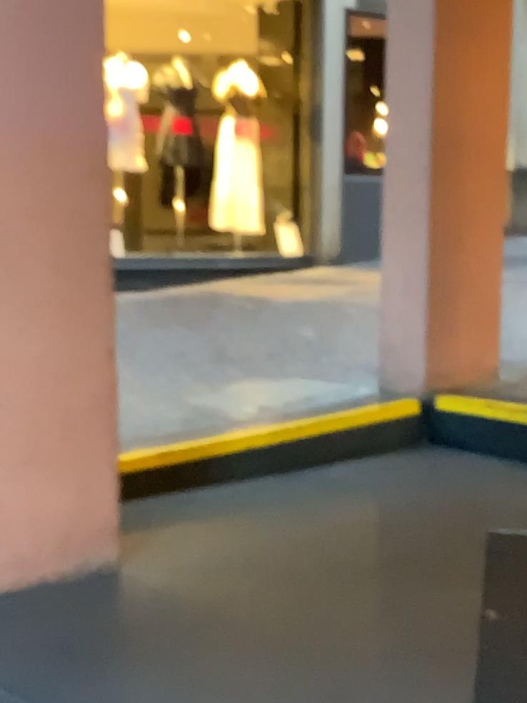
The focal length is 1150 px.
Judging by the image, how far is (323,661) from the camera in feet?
7.96

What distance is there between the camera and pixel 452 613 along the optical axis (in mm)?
2718

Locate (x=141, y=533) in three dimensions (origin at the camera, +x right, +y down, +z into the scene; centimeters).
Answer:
(-36, 54, 343)

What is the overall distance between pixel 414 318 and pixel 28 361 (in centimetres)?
244

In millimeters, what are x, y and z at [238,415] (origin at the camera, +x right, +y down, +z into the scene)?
(-107, 269, 4828)

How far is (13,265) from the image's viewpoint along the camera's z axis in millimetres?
2853

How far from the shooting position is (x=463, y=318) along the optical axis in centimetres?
498

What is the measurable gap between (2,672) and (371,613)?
872 millimetres

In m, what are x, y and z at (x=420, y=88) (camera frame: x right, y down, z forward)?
(0.67, -1.12, 4.95)

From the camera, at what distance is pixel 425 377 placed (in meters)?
4.98

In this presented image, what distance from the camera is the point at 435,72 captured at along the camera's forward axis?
4872 mm

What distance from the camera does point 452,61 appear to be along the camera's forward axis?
4.87 meters

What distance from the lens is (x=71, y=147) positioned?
2.92 m

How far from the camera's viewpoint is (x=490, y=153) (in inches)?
195

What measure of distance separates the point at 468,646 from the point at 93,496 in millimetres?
1084
